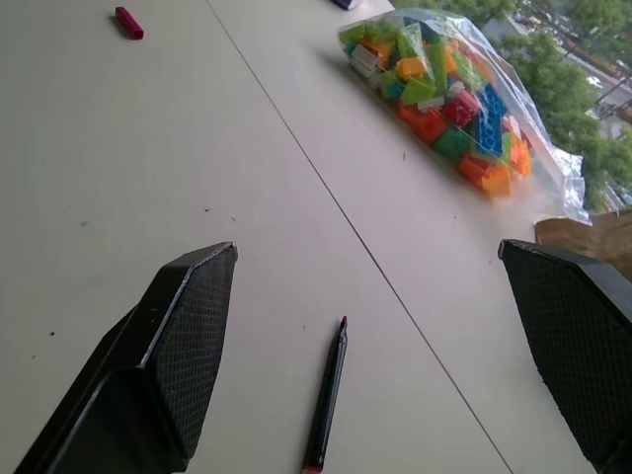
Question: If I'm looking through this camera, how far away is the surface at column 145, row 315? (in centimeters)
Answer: Estimated at 6.6 cm.

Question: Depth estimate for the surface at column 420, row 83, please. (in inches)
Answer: It's 16.9 in away.

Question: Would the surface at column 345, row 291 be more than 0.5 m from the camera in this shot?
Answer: Nope.

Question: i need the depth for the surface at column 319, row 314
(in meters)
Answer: 0.259 m or so.

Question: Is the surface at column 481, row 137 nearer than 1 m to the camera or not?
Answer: Yep.

